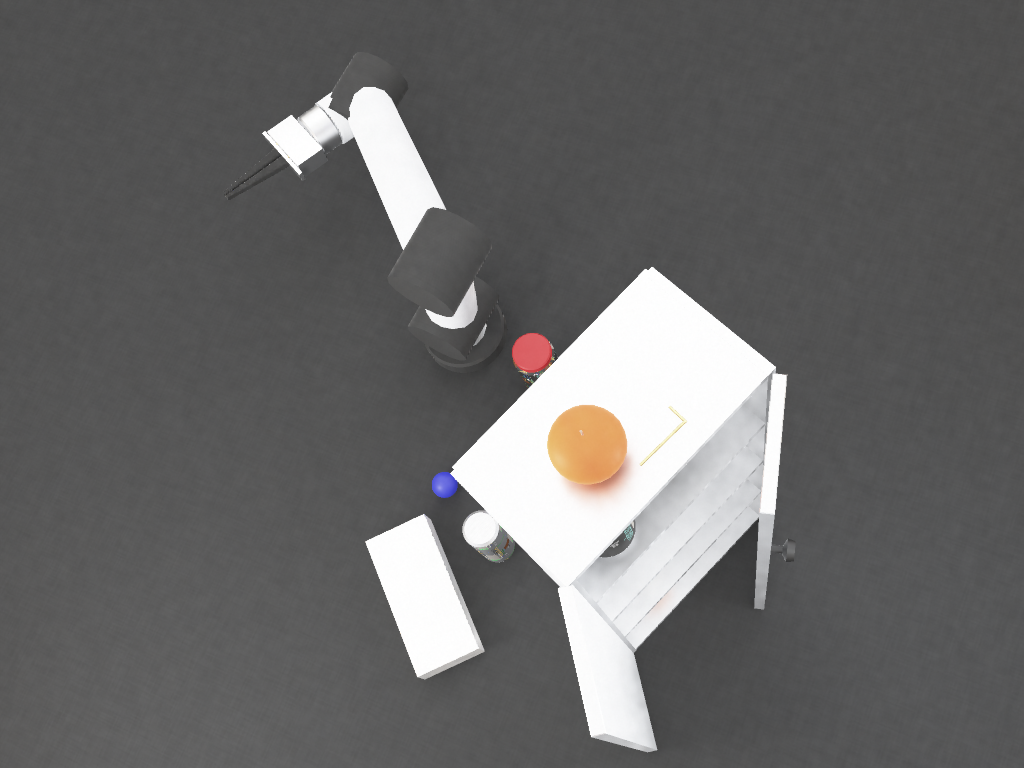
What is the maximum extent of the box at column 424, row 597? No need to be exact. Don't use digits.
Twenty-three centimetres
Can you estimate how wide the box at column 424, row 597 actually is? No need to be exact. Don't use digits.
Ten centimetres
Give me the direct distance from the jar at column 532, row 357 to the hex key at column 668, row 437. No need to be exact. Don't use digits.
Sixty-three centimetres
Not the pixel distance, the real one: how far is the can at column 488, row 536 from the box at column 424, row 597? No need to be exact. Don't use digits.
Sixteen centimetres
The box at column 424, row 597 or the hex key at column 668, row 437, farther from camera?
The box
